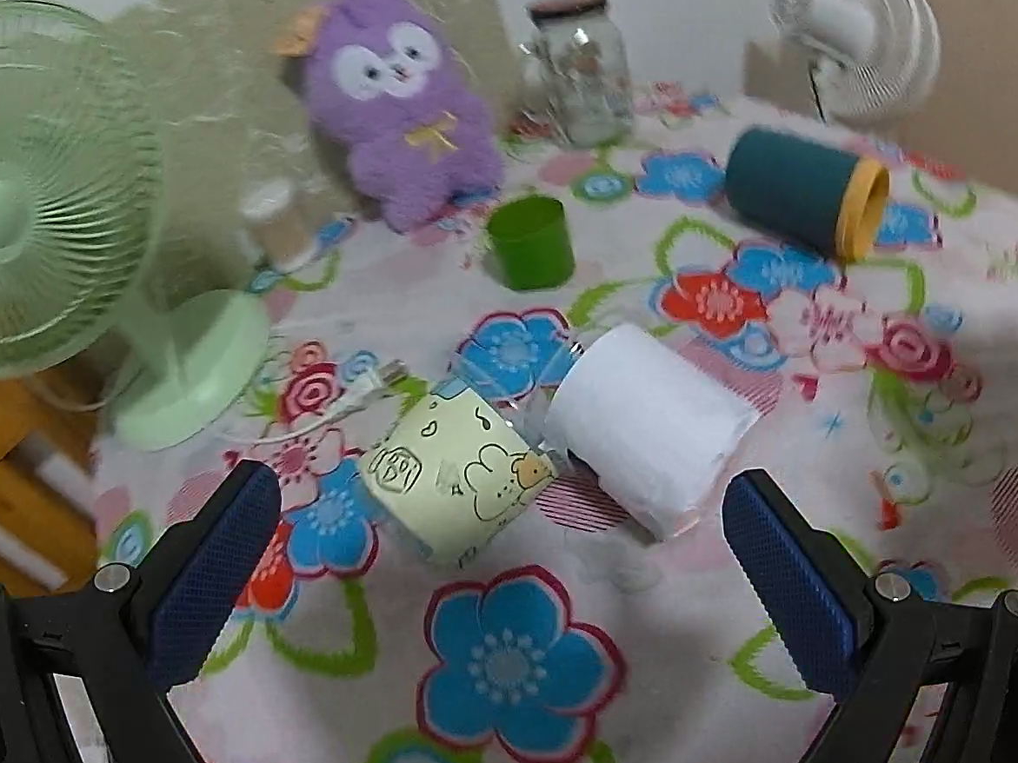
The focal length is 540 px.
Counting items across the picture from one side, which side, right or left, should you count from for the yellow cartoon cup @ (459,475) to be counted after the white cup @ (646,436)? right
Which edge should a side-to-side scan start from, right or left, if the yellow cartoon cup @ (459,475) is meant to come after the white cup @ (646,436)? right
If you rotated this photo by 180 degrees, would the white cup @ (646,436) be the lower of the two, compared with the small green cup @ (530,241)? no
